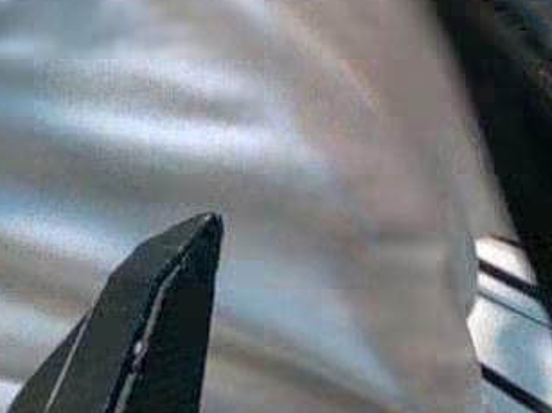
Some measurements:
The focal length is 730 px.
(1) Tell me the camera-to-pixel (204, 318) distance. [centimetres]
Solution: 9.9 cm
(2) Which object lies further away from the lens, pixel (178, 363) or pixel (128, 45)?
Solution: Pixel (128, 45)
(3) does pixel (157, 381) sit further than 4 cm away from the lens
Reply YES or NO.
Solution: YES
